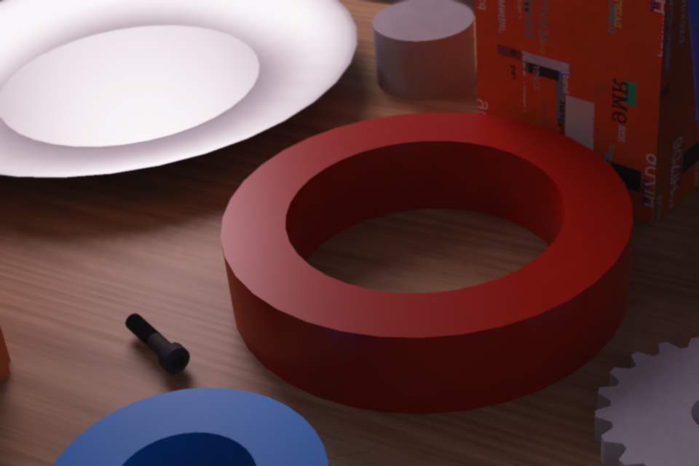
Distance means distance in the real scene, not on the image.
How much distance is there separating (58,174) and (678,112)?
0.189m

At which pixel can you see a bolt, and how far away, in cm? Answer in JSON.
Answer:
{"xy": [159, 344], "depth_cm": 33.5}

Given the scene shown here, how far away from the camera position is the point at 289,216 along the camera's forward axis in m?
0.354

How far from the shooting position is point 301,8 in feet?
1.625

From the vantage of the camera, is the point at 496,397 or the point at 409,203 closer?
the point at 496,397

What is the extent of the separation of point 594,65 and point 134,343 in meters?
0.150

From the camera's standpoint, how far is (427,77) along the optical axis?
0.444 metres

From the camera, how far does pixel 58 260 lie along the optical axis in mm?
384

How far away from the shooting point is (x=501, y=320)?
11.90 inches

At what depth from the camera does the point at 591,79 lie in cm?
36.1

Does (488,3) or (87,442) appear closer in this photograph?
(87,442)

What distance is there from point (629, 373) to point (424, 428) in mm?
51

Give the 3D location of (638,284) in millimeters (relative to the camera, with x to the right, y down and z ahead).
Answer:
(80, 14, 349)

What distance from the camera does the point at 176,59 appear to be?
48.6 centimetres

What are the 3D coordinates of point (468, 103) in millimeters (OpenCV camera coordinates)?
(42, -45, 445)

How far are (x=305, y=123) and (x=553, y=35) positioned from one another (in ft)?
0.361

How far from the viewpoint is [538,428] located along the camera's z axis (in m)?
0.305

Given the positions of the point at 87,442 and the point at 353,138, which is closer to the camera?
the point at 87,442
